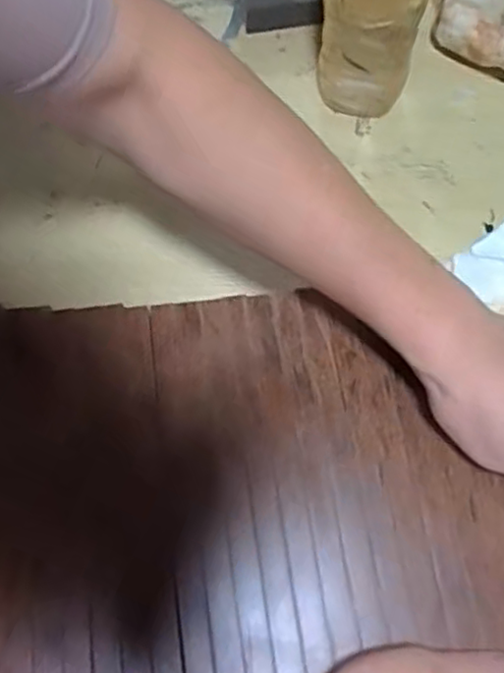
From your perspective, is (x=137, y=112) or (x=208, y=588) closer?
(x=137, y=112)

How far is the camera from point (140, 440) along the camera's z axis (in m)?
0.388

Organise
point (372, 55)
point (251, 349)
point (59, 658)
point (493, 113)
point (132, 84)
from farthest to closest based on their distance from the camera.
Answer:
1. point (493, 113)
2. point (372, 55)
3. point (251, 349)
4. point (59, 658)
5. point (132, 84)

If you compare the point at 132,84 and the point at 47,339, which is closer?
the point at 132,84

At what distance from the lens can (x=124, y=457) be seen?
38.5 centimetres

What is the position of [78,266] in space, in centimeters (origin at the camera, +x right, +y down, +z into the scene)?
(-13.3, -5.3, 50.1)

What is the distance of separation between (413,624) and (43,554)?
203 millimetres

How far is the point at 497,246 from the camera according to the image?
0.425 meters

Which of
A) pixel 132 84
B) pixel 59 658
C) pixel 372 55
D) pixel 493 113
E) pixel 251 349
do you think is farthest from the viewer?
pixel 493 113

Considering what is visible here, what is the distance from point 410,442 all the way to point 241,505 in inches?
4.08

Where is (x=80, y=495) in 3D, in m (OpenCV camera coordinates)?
(-0.099, 0.091, 0.376)

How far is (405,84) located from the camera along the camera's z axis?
1.763 feet

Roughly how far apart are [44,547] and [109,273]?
21.4 cm

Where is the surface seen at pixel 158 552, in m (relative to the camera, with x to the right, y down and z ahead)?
(-0.052, 0.120, 0.366)

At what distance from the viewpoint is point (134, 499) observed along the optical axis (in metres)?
0.377

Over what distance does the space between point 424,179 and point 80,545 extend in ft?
1.207

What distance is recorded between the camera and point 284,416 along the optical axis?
0.391 metres

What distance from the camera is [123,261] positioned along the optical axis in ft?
1.645

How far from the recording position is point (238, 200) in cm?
33.9

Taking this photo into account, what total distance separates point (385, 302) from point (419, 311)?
1.7 cm

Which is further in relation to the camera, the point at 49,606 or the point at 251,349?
the point at 251,349

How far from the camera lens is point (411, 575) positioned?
1.185 feet
